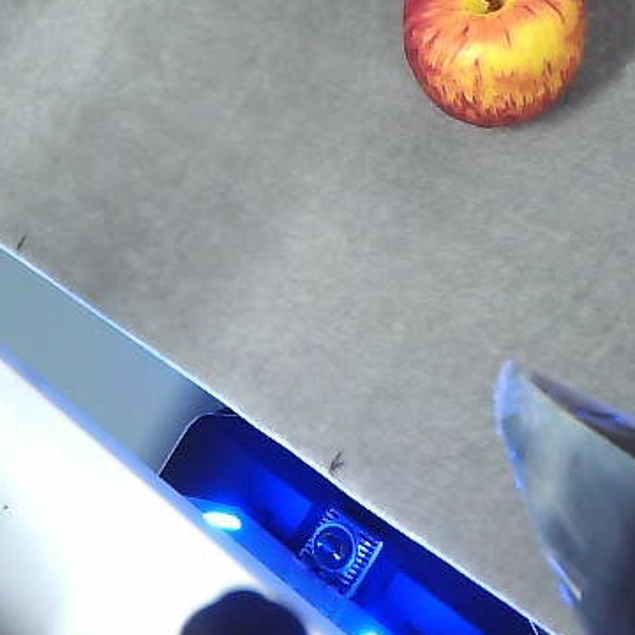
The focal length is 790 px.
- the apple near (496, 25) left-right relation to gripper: Right.
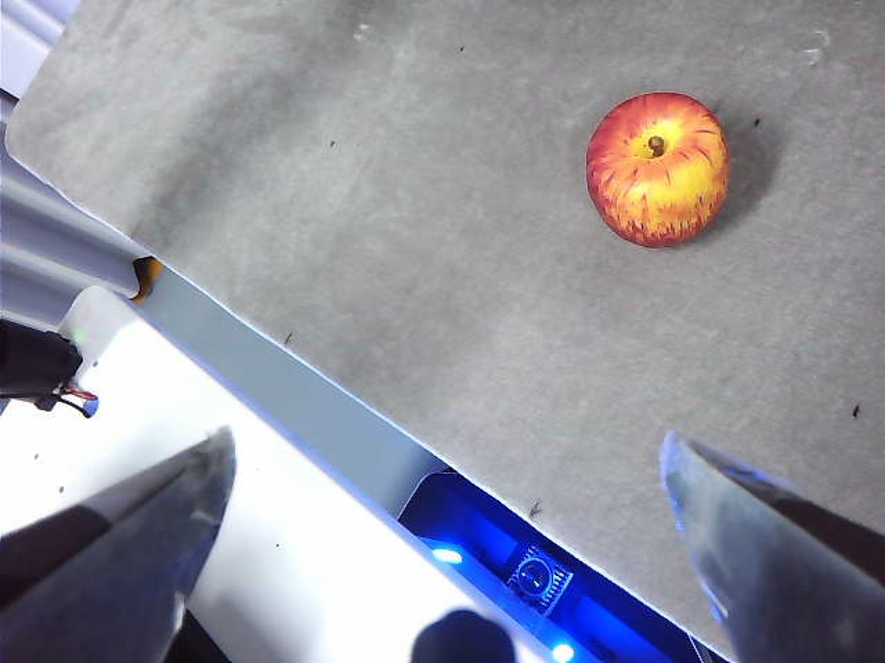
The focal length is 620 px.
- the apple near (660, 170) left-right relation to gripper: Right.
